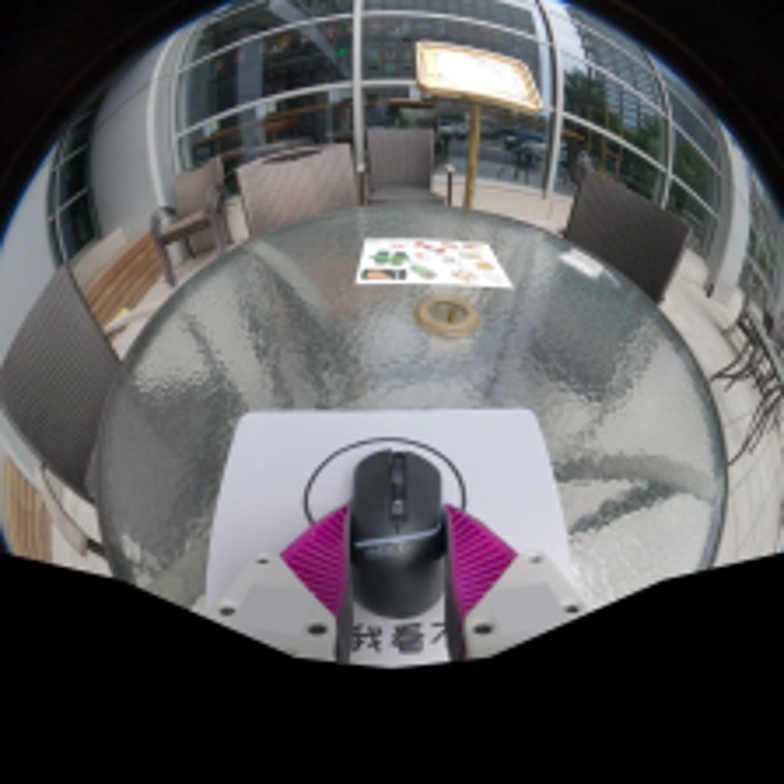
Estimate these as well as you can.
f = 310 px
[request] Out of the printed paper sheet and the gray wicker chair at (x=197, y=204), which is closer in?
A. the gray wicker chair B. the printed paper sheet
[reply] B.
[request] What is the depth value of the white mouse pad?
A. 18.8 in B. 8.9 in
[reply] B.
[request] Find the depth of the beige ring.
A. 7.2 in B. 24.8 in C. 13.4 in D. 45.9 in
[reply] C.
